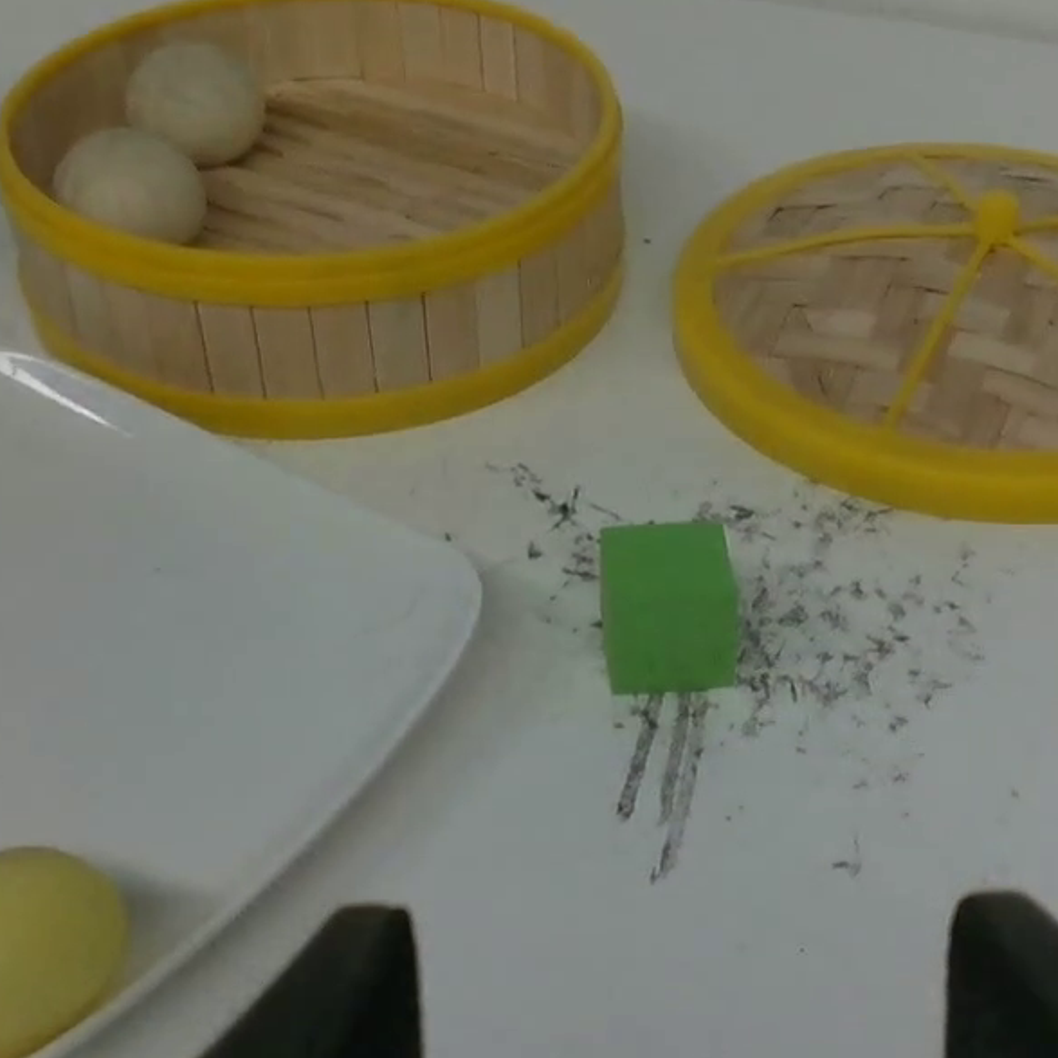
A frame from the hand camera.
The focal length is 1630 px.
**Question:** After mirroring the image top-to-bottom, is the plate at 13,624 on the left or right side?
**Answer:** left

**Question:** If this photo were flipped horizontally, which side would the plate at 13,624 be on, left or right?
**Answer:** right

